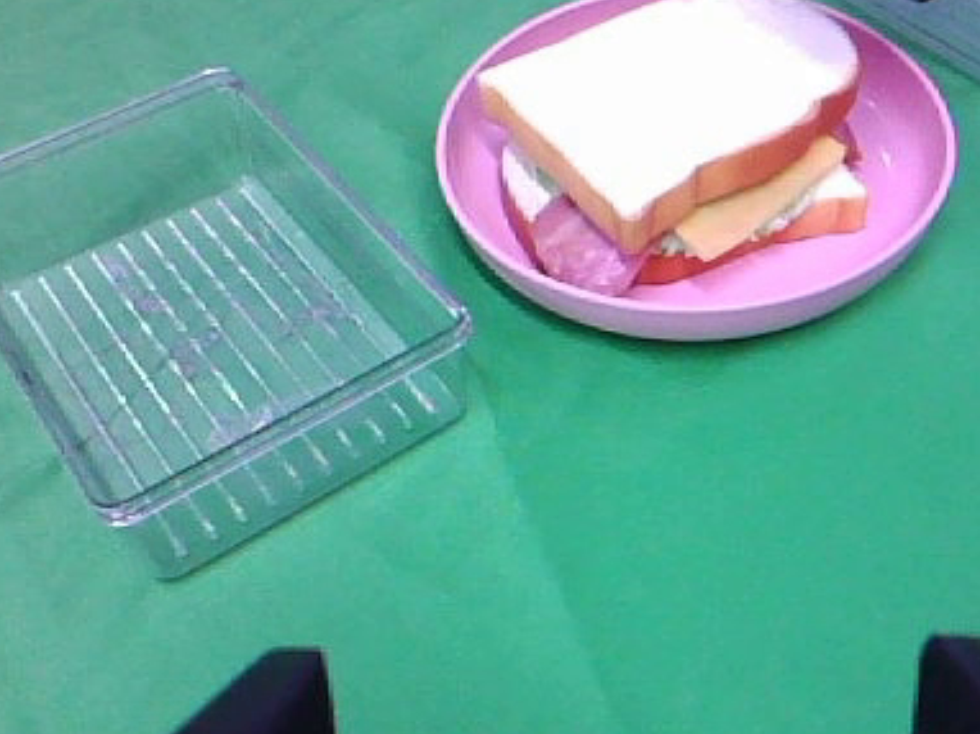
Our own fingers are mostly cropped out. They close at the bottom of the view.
Looking at the gripper, is the plate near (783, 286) off to its left or its right? Reply in plain English.
That's right.
What move in the gripper's own frame would carry the fingertips to the bread near (727, 70), in cm? Reply in plain English.
You'd move 5.0 centimeters right, 1.6 centimeters up and 41.2 centimeters forward.
What's the approach distance from the fingertips to the plate, in cm? Reply in plain English.
Still 37.4 centimeters.
